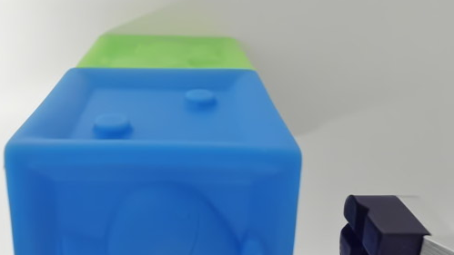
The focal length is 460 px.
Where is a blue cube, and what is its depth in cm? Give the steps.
Location: (154, 178)
Edges: (8, 184), (298, 184)
Span in pixels = 298 - 8 = 290 px
True span ≈ 5.4 cm
Distance = focal length × true span / span in pixels = 460 × 5.4 / 290 = 8.6 cm
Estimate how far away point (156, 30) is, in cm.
17.7
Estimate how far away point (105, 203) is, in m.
0.087
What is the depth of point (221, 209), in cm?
8.7
